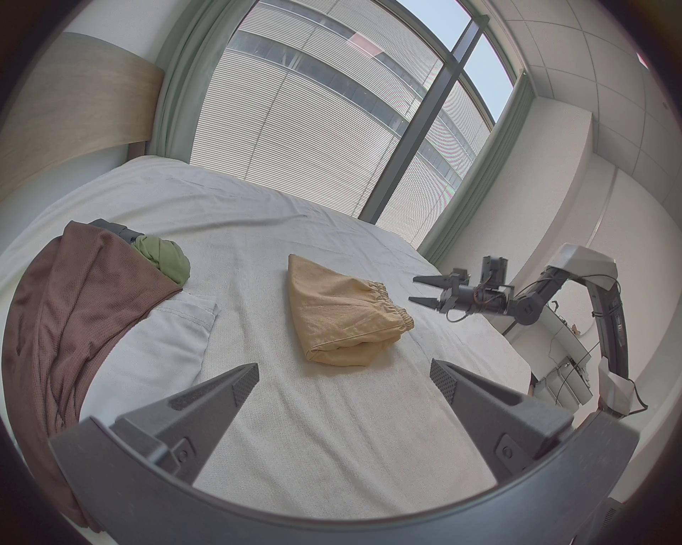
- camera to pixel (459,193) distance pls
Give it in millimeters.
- 1516 millimeters.
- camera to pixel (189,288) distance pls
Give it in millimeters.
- 257 millimeters.
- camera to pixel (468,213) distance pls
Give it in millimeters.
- 1661 millimeters.
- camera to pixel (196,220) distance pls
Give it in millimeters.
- 392 millimeters.
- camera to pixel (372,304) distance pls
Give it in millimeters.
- 390 millimeters.
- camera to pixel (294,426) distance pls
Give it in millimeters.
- 183 millimeters.
